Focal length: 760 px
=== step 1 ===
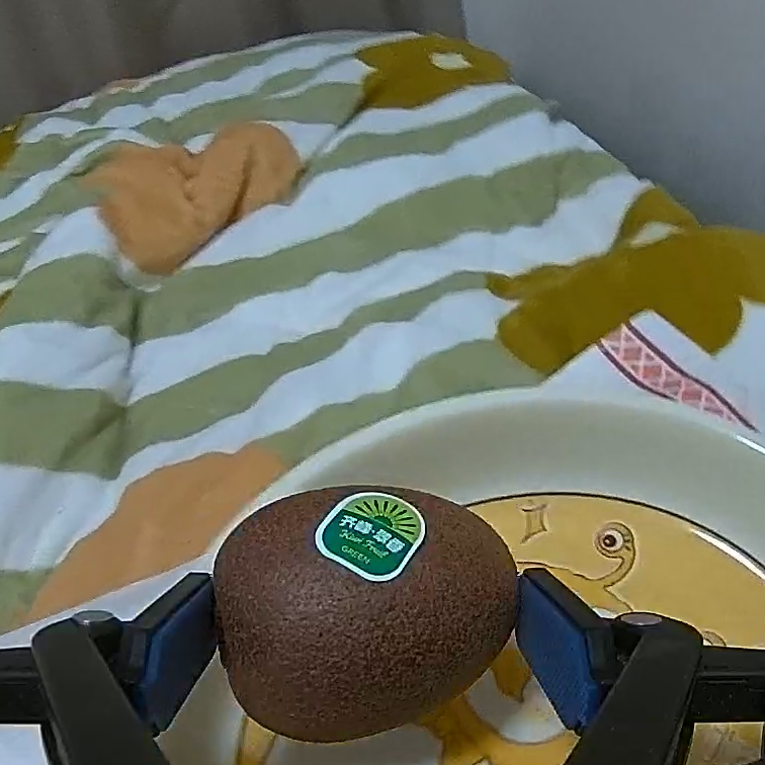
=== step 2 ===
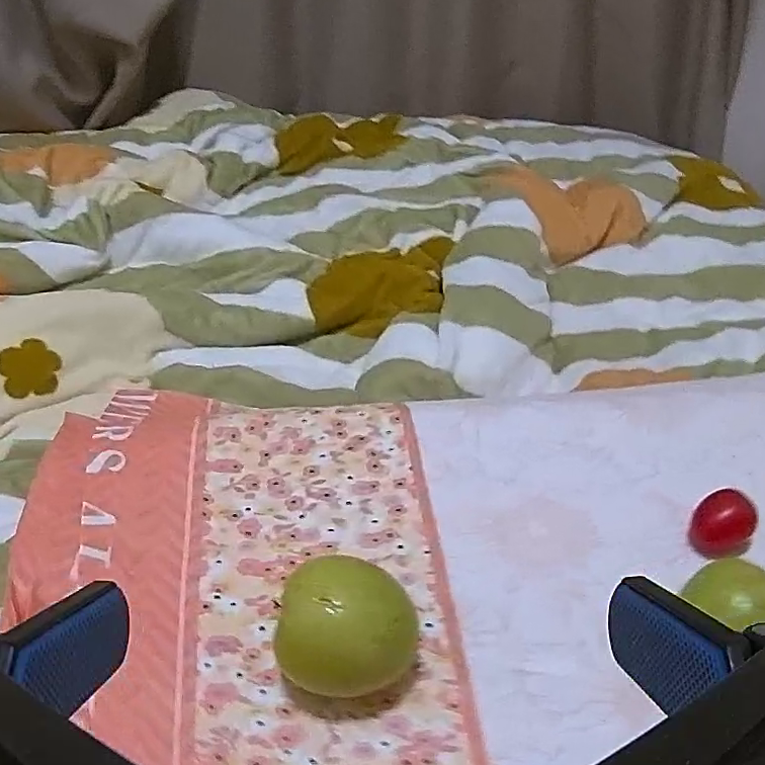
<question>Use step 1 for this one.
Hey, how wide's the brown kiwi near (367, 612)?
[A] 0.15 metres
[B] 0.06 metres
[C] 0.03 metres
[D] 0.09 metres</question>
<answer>B</answer>
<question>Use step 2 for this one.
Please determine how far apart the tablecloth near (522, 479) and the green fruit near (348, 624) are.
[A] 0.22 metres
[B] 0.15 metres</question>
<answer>B</answer>
